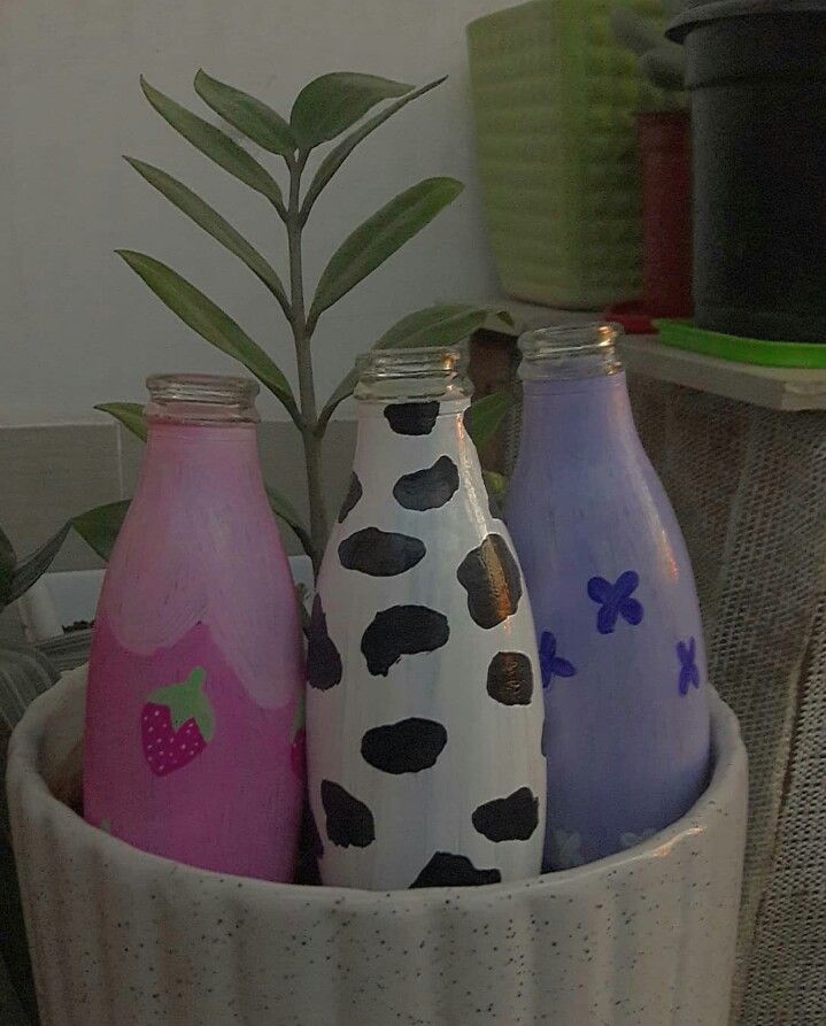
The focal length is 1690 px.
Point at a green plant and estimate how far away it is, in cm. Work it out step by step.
Position in the image: (294, 209)
Edges: (273, 509), (325, 75)
Size in pixels = √((325 - 273)² + (509 - 75)²) = 437 px
Physical size ≈ 15.1 cm
Distance from the camera = focal length × physical size / size in pixels = 1690 × 15.1 / 437 = 58.4 cm
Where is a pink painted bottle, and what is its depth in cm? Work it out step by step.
Position in the image: (198, 650)
Edges: (198, 375), (205, 868)
Size in pixels = √((205 - 198)² + (868 - 375)²) = 493 px
Physical size ≈ 14.1 cm
Distance from the camera = focal length × physical size / size in pixels = 1690 × 14.1 / 493 = 48.3 cm
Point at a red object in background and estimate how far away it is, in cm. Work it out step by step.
Position in the image: (664, 221)
Edges: (653, 331), (671, 110)
Size in pixels = √((671 - 653)² + (331 - 110)²) = 222 px
Physical size ≈ 10.4 cm
Distance from the camera = focal length × physical size / size in pixels = 1690 × 10.4 / 222 = 79.2 cm
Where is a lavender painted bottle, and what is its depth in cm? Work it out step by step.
Position in the image: (603, 604)
Edges: (571, 329), (631, 843)
Size in pixels = √((631 - 571)² + (843 - 329)²) = 517 px
Physical size ≈ 15.2 cm
Distance from the camera = focal length × physical size / size in pixels = 1690 × 15.2 / 517 = 49.7 cm
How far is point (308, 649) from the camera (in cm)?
48.6
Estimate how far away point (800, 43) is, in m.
0.64
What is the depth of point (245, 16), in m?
0.85
